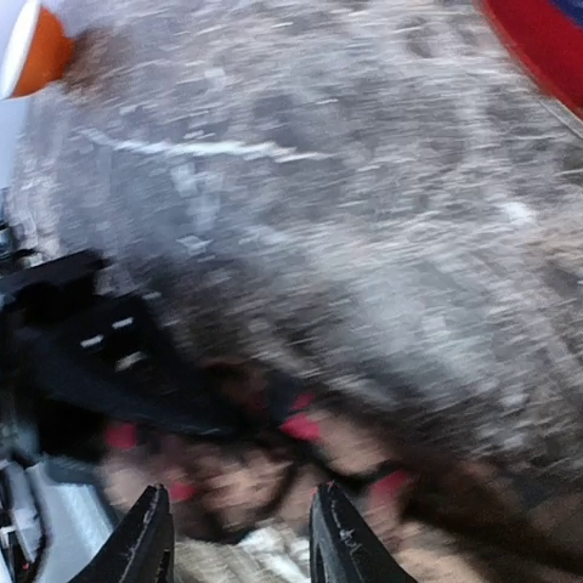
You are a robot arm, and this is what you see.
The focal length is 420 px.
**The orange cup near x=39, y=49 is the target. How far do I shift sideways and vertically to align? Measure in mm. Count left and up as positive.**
[203, 163]

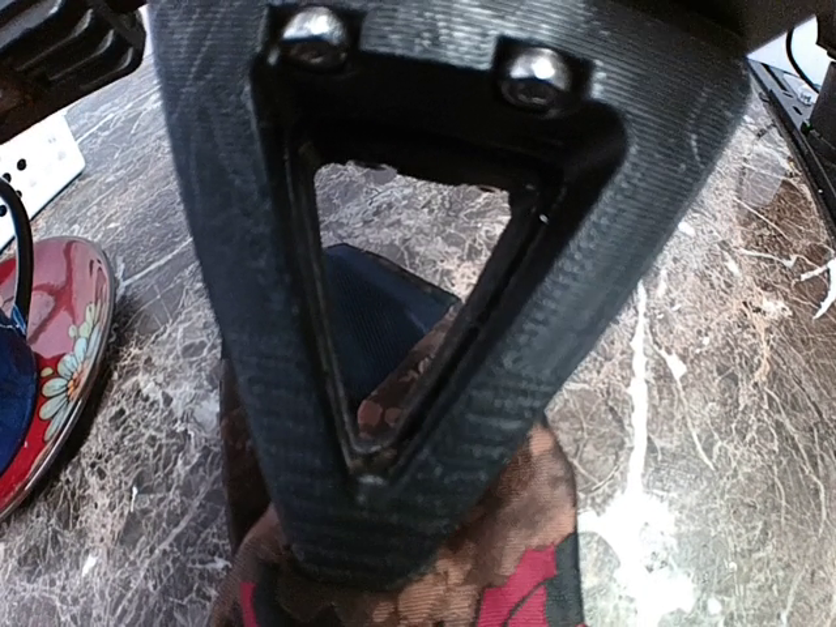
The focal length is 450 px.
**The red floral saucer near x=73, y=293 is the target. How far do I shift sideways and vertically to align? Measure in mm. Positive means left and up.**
[155, 29]

